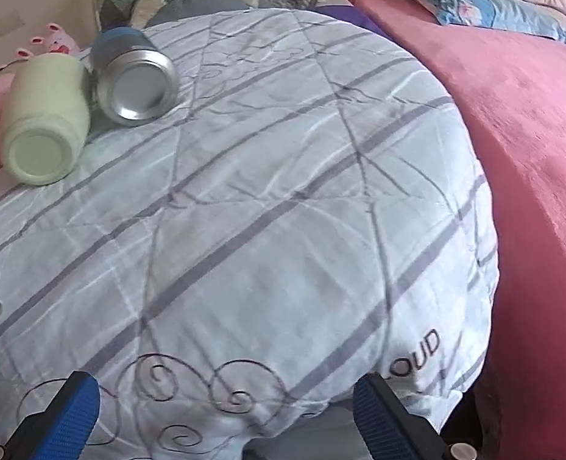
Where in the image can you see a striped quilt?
column 231, row 203
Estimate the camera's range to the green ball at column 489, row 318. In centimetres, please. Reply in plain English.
There isn't a green ball in this view.
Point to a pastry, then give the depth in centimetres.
I can't answer that: there isn't a pastry in the photo.
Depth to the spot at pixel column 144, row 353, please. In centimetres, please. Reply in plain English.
In camera coordinates, the spot at pixel column 144, row 353 has a depth of 14.0 centimeters.
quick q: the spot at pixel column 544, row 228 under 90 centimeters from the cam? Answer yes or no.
yes
